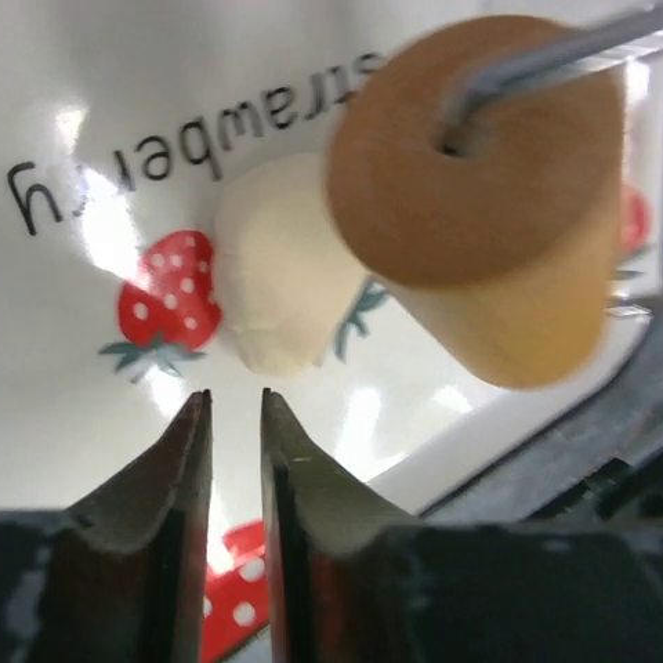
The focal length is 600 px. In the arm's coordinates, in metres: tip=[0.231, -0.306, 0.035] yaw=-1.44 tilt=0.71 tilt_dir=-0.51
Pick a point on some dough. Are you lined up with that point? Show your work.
Dough: at (289, 275)
Where the gripper would land, going straight down: (189, 366)
Offset right in the picture ≈ 0.026 m
Offset up in the picture ≈ 0.028 m
Picture right, in the arm's axes = (cos(yaw), sin(yaw)) = (cos(-1.44), sin(-1.44)) = (0.130, -0.991)
Picture up, in the arm's axes = (-sin(yaw), cos(yaw)) = (0.991, 0.130)
Move = offset right × picture right + offset up × picture up = 0.026 × (0.130, -0.991) + 0.028 × (0.991, 0.130) = (0.031, -0.022) m
Target = tip + move = (0.231, -0.306) + (0.031, -0.022) = (0.262, -0.328) m
Distance to move = √(0.031² + (-0.022)²) = 0.038 m
Lined up (within 0.02 m)? 0.038 ≥ 0.02, so no
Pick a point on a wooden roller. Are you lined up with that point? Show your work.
Wooden roller: at (481, 227)
Where the gripper would land, going straight down: (189, 366)
Offset right in the picture ≈ 0.002 m
Offset up in the picture ≈ 0.054 m
Picture right, in the arm's axes = (cos(yaw), sin(yaw)) = (cos(-1.44), sin(-1.44)) = (0.130, -0.991)
Picture up, in the arm's axes = (-sin(yaw), cos(yaw)) = (0.991, 0.130)
Move = offset right × picture right + offset up × picture up = 0.002 × (0.130, -0.991) + 0.054 × (0.991, 0.130) = (0.054, 0.005) m
Target = tip + move = (0.231, -0.306) + (0.054, 0.005) = (0.285, -0.301) m
Distance to move = √(0.054² + 0.005²) = 0.054 m
Lined up (within 0.02 m)? 0.054 ≥ 0.02, so no
